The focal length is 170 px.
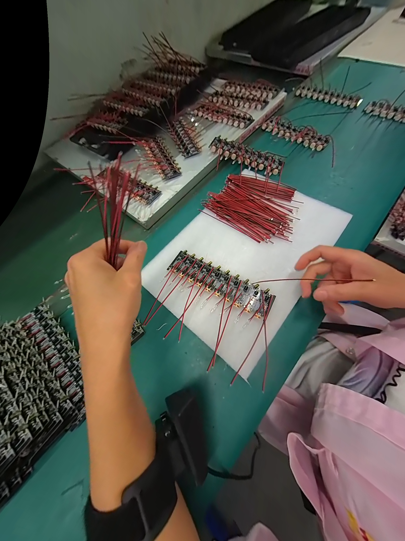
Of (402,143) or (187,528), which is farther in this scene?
(402,143)

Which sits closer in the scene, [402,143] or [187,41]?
[402,143]

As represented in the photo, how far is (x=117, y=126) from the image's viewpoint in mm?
408

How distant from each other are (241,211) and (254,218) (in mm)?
26

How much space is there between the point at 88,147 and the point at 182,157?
235mm

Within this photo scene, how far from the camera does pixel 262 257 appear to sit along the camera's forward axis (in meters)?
0.27

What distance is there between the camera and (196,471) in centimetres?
15.2

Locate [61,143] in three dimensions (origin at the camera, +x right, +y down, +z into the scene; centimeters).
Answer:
(-36.5, -32.7, 44.1)

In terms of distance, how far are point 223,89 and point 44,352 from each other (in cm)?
73.6

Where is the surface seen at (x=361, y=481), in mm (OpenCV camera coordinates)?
(120, 158, 128)

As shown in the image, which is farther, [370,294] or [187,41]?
[187,41]

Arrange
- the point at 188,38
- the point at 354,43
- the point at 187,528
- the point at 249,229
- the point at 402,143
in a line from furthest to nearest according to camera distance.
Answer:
the point at 188,38
the point at 354,43
the point at 402,143
the point at 249,229
the point at 187,528

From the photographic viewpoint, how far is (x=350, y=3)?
2.088ft

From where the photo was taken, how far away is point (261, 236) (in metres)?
0.29

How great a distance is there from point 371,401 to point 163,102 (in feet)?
2.23

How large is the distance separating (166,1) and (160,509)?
3.397 feet

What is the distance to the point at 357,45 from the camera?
57.8 centimetres

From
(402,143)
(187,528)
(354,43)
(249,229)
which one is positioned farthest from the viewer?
(354,43)

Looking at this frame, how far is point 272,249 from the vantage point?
0.28m

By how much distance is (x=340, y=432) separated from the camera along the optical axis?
6.09 inches

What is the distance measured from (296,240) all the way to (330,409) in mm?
218

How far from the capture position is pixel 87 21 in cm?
47.1

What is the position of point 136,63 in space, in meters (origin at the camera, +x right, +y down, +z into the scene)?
(-0.207, -0.646, 0.534)
